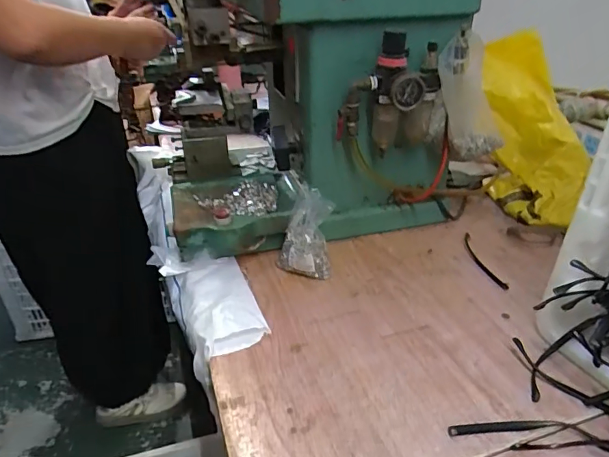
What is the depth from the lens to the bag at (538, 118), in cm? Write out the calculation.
Edges: (532, 29), (541, 225)
True size across the line of sight ≈ 32.7 cm
Size in the image = sqrt((541 - 532)^2 + (225 - 29)^2) = 196 px
Focal length ≈ 470 px
Depth = focal length * true size / size in the image = 470 * 32.7 / 196 = 78.4 cm
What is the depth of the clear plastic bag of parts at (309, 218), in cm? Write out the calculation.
Edges: (291, 170), (324, 279)
True size across the line of sight ≈ 15.3 cm
Size in the image = sqrt((324 - 291)^2 + (279 - 170)^2) = 114 px
Depth = focal length * true size / size in the image = 470 * 15.3 / 114 = 63.1 cm
